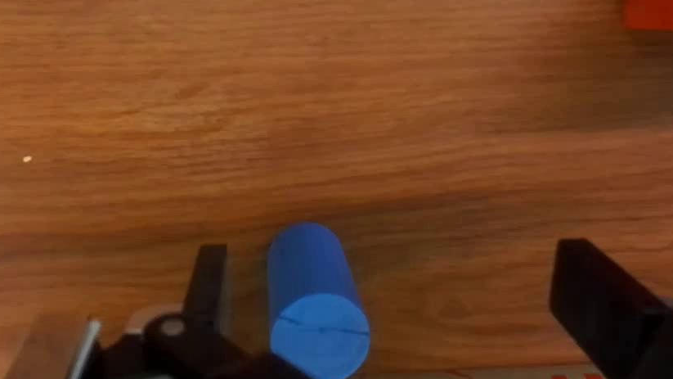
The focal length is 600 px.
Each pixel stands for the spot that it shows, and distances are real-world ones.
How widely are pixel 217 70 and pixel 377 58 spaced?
5.5cm

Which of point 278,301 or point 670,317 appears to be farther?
point 278,301

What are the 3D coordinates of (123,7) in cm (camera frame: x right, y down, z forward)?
(-7.0, -6.0, 19.5)

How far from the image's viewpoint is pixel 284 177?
0.215 meters

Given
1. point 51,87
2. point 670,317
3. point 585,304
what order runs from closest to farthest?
point 670,317
point 585,304
point 51,87

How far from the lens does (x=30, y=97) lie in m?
0.198

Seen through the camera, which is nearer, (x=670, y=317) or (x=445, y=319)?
(x=670, y=317)

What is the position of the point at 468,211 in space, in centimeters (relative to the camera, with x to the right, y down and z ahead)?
(4.8, 0.8, 22.5)

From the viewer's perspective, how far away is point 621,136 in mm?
224

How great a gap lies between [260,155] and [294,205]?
0.022 meters

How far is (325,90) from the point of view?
208 millimetres

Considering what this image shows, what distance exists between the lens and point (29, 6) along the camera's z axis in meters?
0.191

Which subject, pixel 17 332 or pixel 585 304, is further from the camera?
pixel 17 332

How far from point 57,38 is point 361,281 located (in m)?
0.137

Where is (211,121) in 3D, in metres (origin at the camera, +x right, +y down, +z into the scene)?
(-0.044, -0.024, 0.207)

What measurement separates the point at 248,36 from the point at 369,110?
49 millimetres

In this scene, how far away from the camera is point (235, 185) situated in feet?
0.700

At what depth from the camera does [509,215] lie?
8.94 inches

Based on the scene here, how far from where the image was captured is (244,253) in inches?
8.67

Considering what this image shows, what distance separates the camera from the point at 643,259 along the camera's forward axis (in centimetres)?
23.7

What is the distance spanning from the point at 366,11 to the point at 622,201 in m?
0.118

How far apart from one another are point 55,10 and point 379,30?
0.108m

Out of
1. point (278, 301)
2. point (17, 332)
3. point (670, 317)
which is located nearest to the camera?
point (670, 317)
